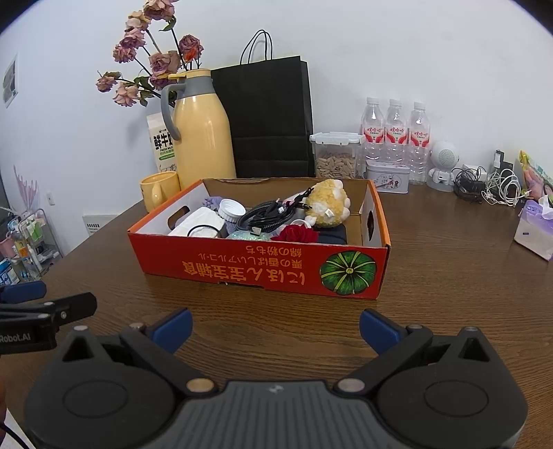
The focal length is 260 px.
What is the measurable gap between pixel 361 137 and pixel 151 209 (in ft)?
1.707

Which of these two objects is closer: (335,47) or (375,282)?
(375,282)

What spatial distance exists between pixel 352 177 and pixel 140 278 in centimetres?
48.5

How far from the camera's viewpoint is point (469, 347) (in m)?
0.068

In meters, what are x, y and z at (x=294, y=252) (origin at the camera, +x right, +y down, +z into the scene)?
(0.017, 0.003, 0.258)

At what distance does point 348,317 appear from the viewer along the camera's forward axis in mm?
255

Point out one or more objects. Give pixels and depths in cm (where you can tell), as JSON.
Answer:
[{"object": "red rose", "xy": [296, 234], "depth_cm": 28.5}, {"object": "tissue pack", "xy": [535, 227]}, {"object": "tin", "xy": [386, 176], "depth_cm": 54.1}, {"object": "red cardboard box", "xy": [262, 266], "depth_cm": 27.9}, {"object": "seed jar", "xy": [337, 159], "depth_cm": 55.7}, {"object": "white lid", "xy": [230, 209], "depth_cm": 37.2}]

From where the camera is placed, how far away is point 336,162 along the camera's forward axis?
56.0 cm

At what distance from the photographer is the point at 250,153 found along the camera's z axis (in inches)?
24.78

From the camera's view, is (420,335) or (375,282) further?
(375,282)

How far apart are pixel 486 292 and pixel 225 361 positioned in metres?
0.330

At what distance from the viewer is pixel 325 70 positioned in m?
0.556

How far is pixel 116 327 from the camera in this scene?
0.256 meters

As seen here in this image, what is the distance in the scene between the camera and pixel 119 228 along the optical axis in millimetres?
506

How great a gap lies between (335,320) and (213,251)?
152mm

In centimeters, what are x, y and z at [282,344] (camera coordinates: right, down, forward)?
(0.5, 9.1, 23.4)

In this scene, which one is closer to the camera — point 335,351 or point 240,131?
point 335,351

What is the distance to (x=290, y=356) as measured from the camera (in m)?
0.221
